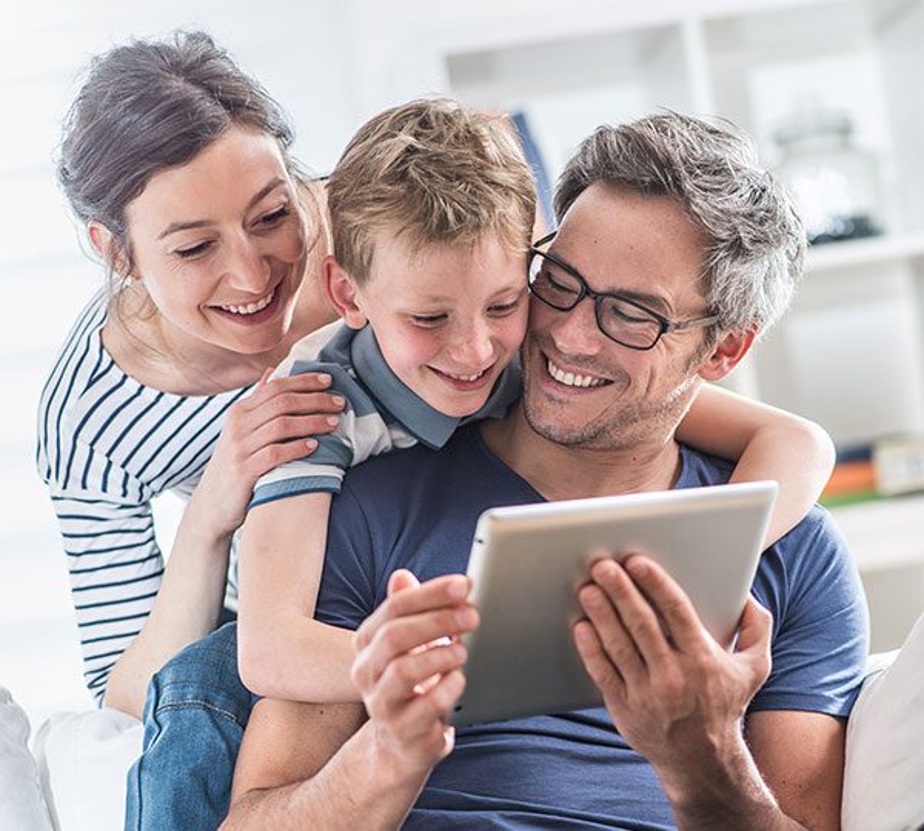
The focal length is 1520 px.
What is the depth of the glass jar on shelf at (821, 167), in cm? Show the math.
Endpoints: (803, 108), (862, 239)
Physical span ≈ 34.8 cm
Span in pixels = √((862 - 803)² + (239 - 108)²) = 144 px
Distance from the camera = focal length · physical span / span in pixels = 1520 · 34.8 / 144 = 367.3 cm
